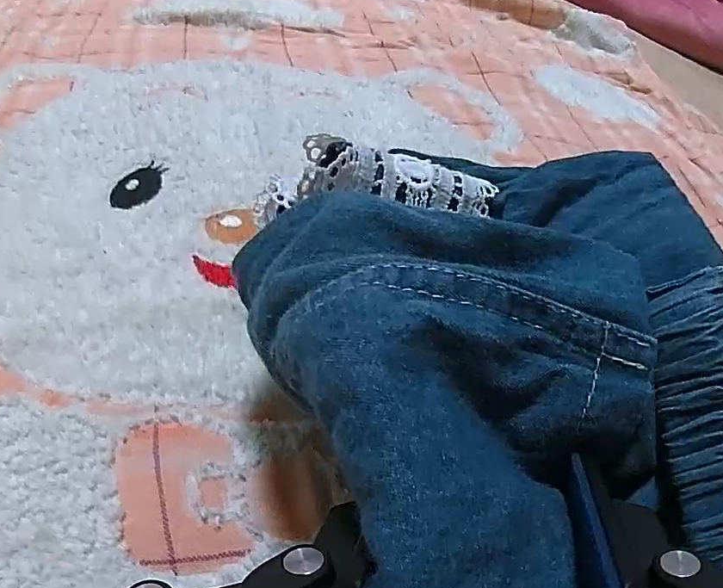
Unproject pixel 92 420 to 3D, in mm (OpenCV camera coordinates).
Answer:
(-91, 38, 156)

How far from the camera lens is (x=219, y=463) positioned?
0.158m

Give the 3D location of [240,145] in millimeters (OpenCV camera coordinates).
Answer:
(-67, -79, 272)

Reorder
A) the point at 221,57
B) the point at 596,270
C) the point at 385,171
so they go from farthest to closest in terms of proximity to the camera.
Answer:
1. the point at 221,57
2. the point at 385,171
3. the point at 596,270

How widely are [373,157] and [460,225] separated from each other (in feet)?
0.133

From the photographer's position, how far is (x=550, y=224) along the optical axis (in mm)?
177

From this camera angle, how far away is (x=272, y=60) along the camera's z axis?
340 mm

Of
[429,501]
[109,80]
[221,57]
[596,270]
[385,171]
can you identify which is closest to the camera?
[429,501]

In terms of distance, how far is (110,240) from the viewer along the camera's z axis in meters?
0.212

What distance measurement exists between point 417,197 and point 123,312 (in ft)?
0.389

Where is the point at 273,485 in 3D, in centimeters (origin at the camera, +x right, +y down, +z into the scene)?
(-3.0, 5.8, 15.7)

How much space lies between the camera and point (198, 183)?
246 millimetres

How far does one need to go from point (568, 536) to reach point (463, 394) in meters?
0.034

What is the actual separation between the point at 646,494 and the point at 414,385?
62 mm

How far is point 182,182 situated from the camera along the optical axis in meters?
0.244

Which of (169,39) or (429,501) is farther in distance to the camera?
(169,39)

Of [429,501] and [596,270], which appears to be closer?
[429,501]

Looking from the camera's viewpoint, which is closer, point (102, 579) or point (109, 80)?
point (102, 579)

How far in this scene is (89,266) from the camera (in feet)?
0.657

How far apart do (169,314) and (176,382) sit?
0.031 meters

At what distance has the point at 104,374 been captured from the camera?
169 millimetres

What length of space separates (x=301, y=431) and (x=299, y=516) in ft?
0.097

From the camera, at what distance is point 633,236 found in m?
0.167
